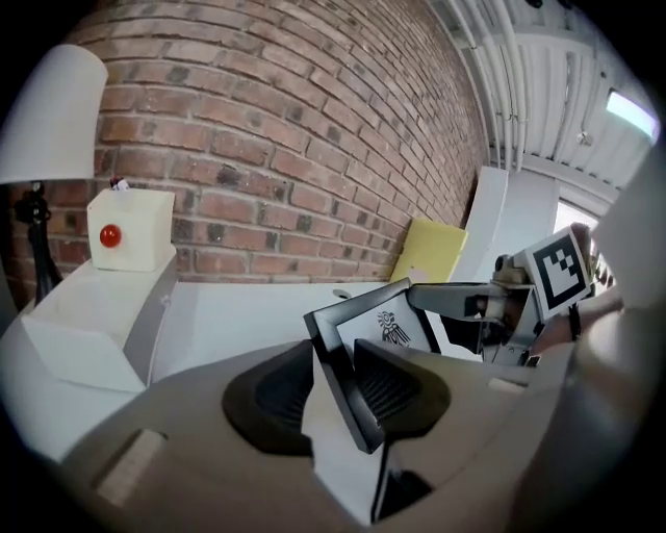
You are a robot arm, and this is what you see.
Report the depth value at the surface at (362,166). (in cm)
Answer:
40.3 cm
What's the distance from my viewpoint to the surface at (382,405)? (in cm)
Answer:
6.9 cm
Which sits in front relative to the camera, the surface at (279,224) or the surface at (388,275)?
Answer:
the surface at (279,224)
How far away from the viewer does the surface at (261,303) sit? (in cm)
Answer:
30.0 cm
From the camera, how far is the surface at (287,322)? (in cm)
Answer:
27.5 cm
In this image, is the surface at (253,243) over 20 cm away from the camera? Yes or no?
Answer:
yes
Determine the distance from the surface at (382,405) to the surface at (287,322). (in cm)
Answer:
23.6 cm
